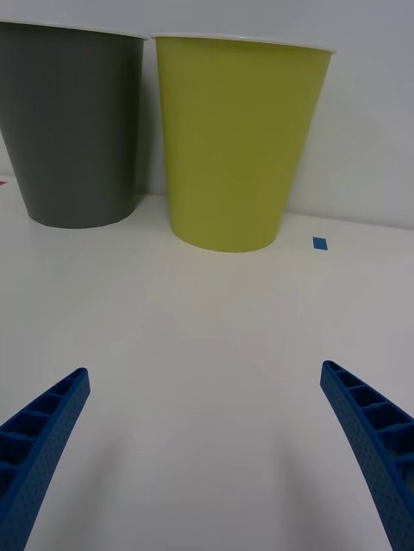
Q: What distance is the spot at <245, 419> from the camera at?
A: Around 236 millimetres.
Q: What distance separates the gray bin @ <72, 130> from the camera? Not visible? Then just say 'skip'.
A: Around 389 millimetres.
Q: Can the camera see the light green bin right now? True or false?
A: True.
